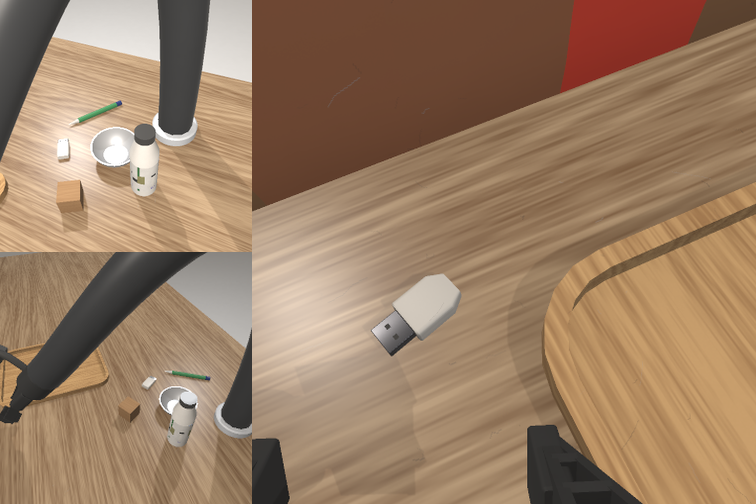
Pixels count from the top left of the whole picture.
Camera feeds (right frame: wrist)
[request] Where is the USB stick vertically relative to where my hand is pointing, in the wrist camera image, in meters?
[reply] 0.001 meters up
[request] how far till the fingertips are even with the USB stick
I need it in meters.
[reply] 0.074 meters
